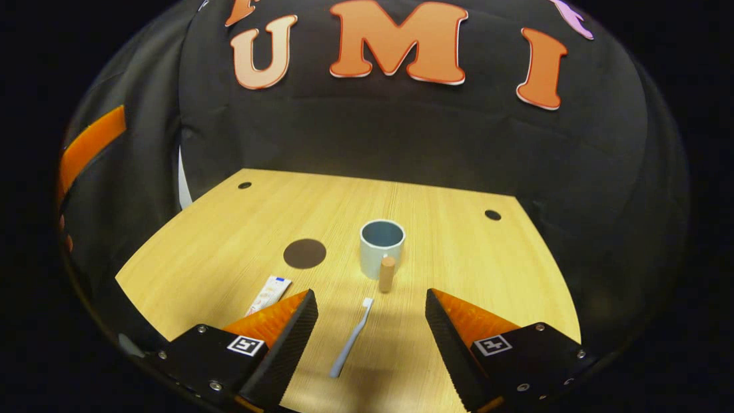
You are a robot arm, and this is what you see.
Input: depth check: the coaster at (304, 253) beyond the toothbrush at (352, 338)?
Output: yes
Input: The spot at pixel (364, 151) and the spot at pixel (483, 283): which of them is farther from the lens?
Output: the spot at pixel (364, 151)
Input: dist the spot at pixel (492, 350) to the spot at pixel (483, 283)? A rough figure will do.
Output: about 34 centimetres
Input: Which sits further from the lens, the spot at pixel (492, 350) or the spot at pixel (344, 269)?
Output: the spot at pixel (344, 269)
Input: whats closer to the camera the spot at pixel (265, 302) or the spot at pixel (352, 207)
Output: the spot at pixel (265, 302)
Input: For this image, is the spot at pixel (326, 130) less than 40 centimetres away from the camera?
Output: no
